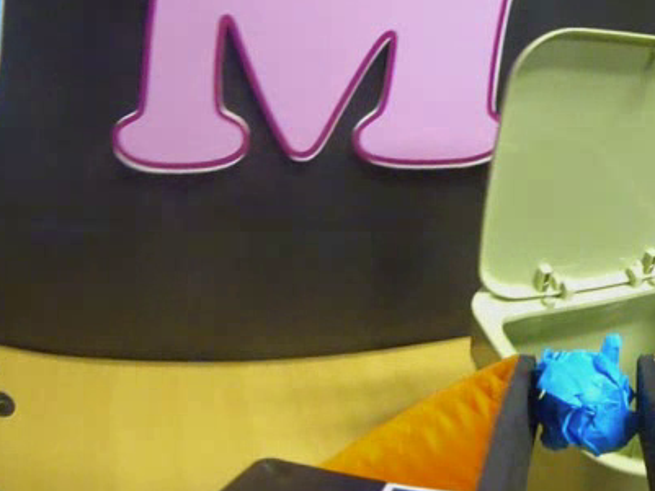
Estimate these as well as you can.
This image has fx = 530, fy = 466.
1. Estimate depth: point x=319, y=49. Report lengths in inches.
15.3 inches
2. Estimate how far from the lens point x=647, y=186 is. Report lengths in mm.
286 millimetres
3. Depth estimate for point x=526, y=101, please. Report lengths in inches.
9.9 inches
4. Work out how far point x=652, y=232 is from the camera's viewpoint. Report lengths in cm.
30.7 centimetres
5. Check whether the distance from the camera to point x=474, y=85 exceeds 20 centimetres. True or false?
true
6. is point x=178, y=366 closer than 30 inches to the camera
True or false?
true
